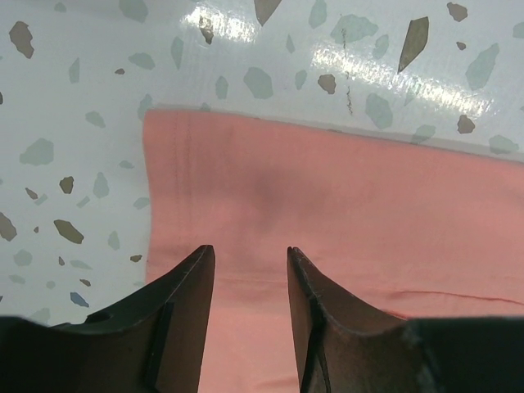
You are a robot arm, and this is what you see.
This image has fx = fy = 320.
Is the pink cloth at <415, 227> located on the left relative to the gripper in this image?
A) No
B) Yes
Answer: A
How much farther forward along the approach axis is the pink cloth at <415, 227> than the fingertips?
A) 0.059 m
B) 0.036 m
Answer: B
